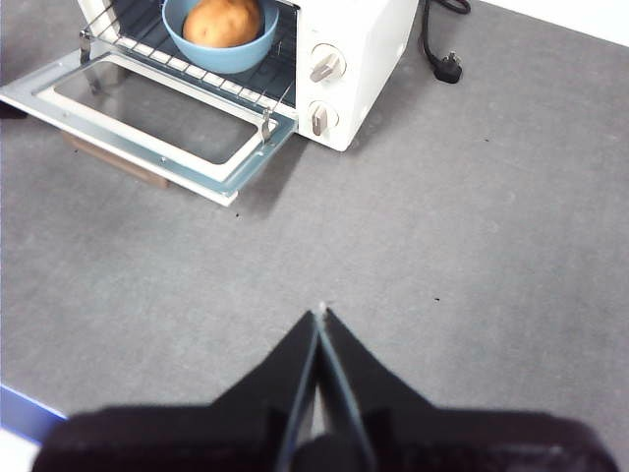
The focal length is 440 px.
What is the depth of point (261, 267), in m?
0.495
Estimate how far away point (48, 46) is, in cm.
61.6
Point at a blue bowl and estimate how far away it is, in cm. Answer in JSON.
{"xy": [234, 59], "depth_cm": 47.9}
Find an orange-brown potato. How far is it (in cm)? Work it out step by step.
Location: (217, 24)
Opposite edges: (185, 24), (259, 24)
Size in pixels = 259 - 185 = 74 px
True size ≈ 7.9 cm
Distance = focal length * true size / size in pixels = 440 * 7.9 / 74 = 47.0 cm
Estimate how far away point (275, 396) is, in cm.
8.1
